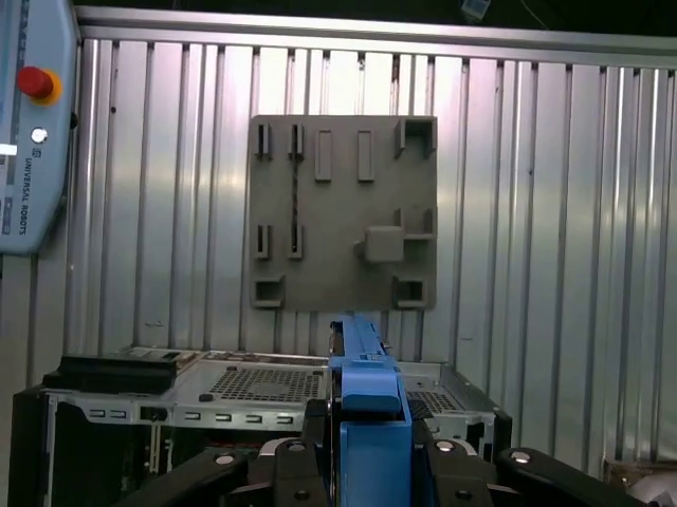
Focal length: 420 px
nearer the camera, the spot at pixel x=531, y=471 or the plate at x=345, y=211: spot at pixel x=531, y=471
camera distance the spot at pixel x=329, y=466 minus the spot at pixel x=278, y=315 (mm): -351
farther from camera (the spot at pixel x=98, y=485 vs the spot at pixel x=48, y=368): spot at pixel x=48, y=368
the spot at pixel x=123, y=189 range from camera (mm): 474
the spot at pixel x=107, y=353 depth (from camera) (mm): 474
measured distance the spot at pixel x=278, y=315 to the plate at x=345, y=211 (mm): 139
